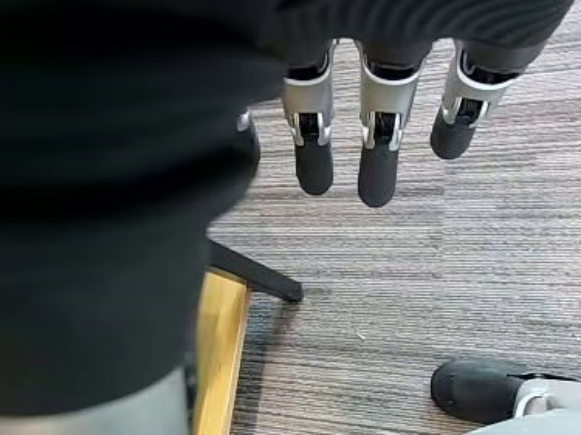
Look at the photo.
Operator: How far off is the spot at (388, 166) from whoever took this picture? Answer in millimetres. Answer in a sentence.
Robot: The photo places the spot at (388, 166) at a depth of 169 millimetres.
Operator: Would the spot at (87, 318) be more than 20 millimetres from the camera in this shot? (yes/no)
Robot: yes
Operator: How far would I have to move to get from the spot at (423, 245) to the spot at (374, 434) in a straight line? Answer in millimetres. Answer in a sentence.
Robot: The spot at (423, 245) and the spot at (374, 434) sit about 221 millimetres from each other.
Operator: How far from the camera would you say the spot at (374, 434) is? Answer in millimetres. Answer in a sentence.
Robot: The camera's distance to the spot at (374, 434) comes out to 519 millimetres.
